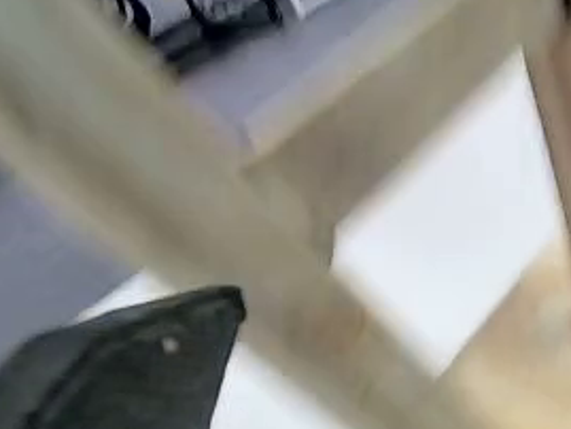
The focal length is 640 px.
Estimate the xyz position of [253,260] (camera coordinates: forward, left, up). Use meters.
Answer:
(0.118, 0.005, -0.008)

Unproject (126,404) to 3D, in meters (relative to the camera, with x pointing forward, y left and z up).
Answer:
(0.073, 0.017, -0.020)

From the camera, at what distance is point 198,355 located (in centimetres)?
8.9

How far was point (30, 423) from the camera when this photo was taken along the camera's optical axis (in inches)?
2.45

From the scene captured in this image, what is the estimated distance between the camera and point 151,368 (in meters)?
0.078

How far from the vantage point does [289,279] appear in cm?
12.1

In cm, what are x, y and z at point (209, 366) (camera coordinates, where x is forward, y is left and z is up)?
(9.2, 1.0, -2.1)

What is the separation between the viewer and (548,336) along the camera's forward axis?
0.227 metres

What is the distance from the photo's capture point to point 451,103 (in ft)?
0.508

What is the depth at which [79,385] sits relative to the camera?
0.219 feet

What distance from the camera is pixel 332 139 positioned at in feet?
0.441

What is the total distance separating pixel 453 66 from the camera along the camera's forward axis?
0.155 metres
